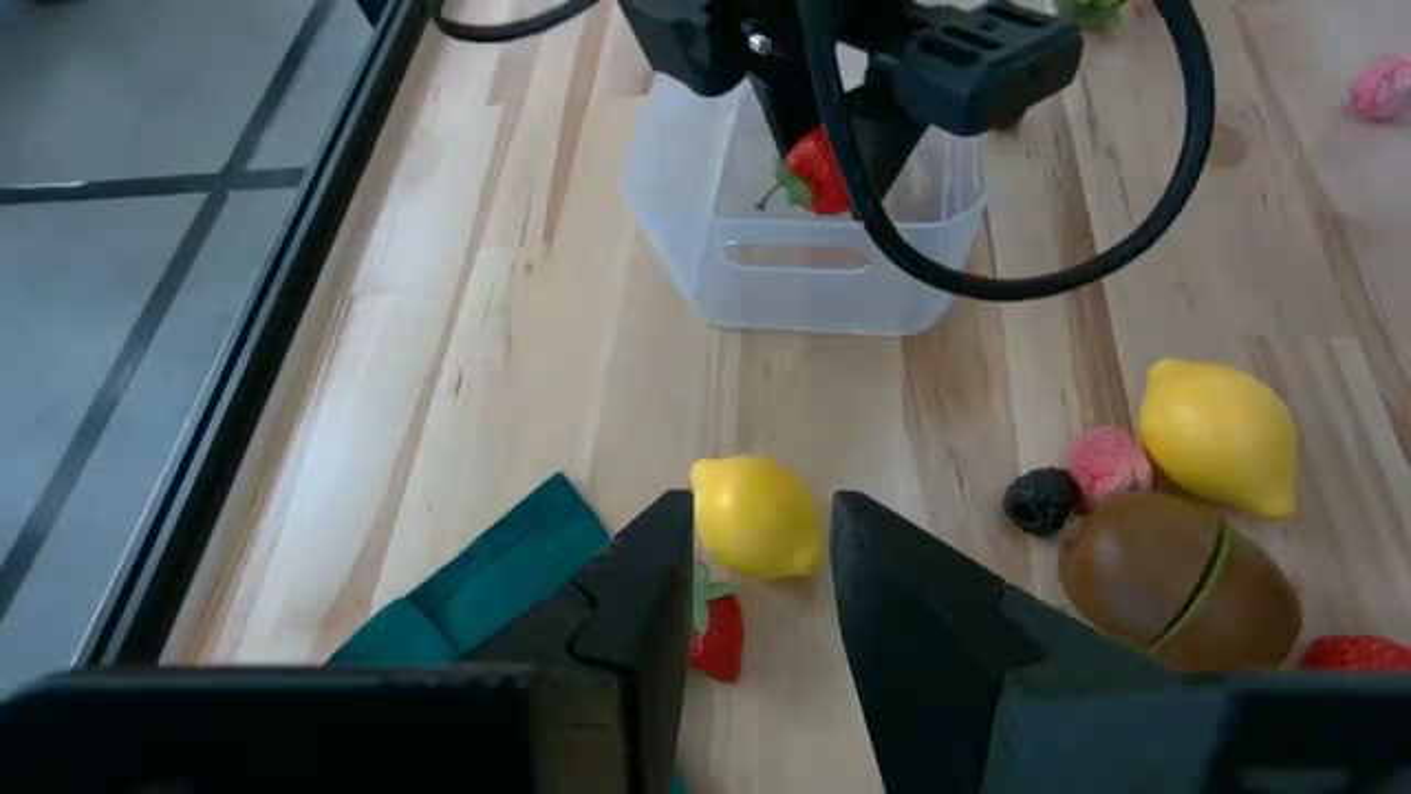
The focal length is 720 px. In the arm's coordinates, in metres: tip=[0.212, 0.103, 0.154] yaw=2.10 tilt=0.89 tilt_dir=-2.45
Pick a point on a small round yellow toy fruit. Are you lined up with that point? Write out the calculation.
Small round yellow toy fruit: at (757, 514)
Where the gripper would land if lowered straight down: (836, 693)
Error right in the image ≈ -0.022 m
Error up in the image ≈ 0.058 m
Image right, in the arm's axes = (cos(yaw), sin(yaw)) = (cos(2.10), sin(2.10)) = (-0.505, 0.863)
Image up, in the arm's axes = (-sin(yaw), cos(yaw)) = (-0.863, -0.505)
Move = error right * image right + error up * image up = -0.022 * (-0.505, 0.863) + 0.058 * (-0.863, -0.505) = (-0.039, -0.048) m
Target = tip + move = (0.212, 0.103) + (-0.039, -0.048) = (0.173, 0.055) m
Distance to move = sqrt((-0.039)^2 + (-0.048)^2) = 0.062 m
Lined up (within 0.02 m)? 0.062 >= 0.02, so no
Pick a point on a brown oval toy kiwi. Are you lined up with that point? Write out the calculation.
Brown oval toy kiwi: at (1176, 576)
Where the gripper would land if lowered straight down: (836, 693)
Error right in the image ≈ 0.107 m
Error up in the image ≈ 0.024 m
Image right, in the arm's axes = (cos(yaw), sin(yaw)) = (cos(2.10), sin(2.10)) = (-0.505, 0.863)
Image up, in the arm's axes = (-sin(yaw), cos(yaw)) = (-0.863, -0.505)
Move = error right * image right + error up * image up = 0.107 * (-0.505, 0.863) + 0.024 * (-0.863, -0.505) = (-0.075, 0.080) m
Target = tip + move = (0.212, 0.103) + (-0.075, 0.080) = (0.137, 0.183) m
Distance to move = sqrt((-0.075)^2 + 0.080^2) = 0.110 m
Lined up (within 0.02 m)? 0.110 >= 0.02, so no
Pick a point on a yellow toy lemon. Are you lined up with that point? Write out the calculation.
Yellow toy lemon: at (1220, 433)
Where the gripper would land if lowered straight down: (836, 693)
Error right in the image ≈ 0.138 m
Error up in the image ≈ 0.074 m
Image right, in the arm's axes = (cos(yaw), sin(yaw)) = (cos(2.10), sin(2.10)) = (-0.505, 0.863)
Image up, in the arm's axes = (-sin(yaw), cos(yaw)) = (-0.863, -0.505)
Move = error right * image right + error up * image up = 0.138 * (-0.505, 0.863) + 0.074 * (-0.863, -0.505) = (-0.134, 0.082) m
Target = tip + move = (0.212, 0.103) + (-0.134, 0.082) = (0.078, 0.185) m
Distance to move = sqrt((-0.134)^2 + 0.082^2) = 0.157 m
Lined up (within 0.02 m)? 0.157 >= 0.02, so no
